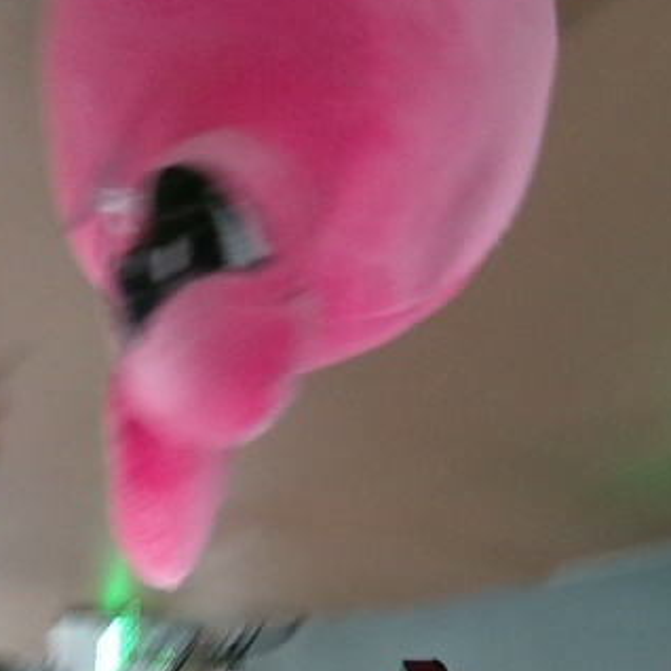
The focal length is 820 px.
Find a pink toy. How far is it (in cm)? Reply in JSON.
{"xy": [302, 55], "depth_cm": 16.6}
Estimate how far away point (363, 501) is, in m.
0.729
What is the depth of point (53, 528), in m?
0.888
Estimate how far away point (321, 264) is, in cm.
16.5
